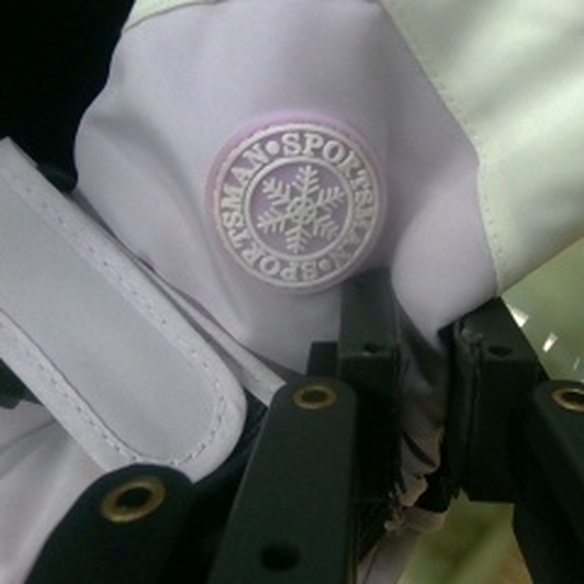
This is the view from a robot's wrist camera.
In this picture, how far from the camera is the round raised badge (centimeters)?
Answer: About 8.3cm
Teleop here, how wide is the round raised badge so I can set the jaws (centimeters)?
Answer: About 2.7cm
